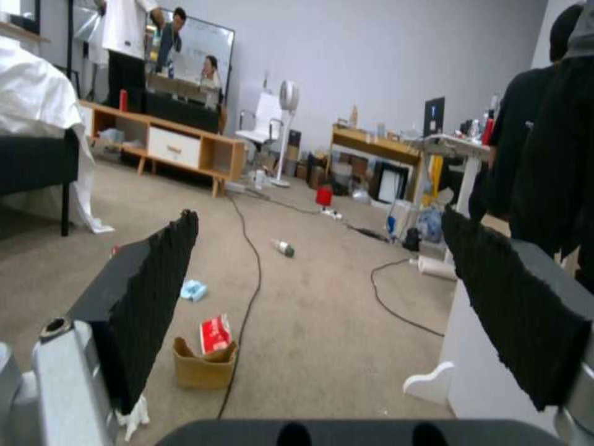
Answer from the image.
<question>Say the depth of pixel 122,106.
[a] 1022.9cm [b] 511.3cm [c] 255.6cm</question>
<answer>[c]</answer>
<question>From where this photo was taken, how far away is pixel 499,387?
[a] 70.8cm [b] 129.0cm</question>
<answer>[a]</answer>
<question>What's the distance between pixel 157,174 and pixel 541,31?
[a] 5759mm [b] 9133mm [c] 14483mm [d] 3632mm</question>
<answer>[a]</answer>
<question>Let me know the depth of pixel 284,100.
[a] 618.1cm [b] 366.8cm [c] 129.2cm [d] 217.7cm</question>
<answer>[b]</answer>
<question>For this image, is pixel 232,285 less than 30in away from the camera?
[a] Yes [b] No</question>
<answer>[b]</answer>
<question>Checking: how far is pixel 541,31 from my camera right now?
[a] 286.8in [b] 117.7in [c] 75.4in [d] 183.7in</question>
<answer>[d]</answer>
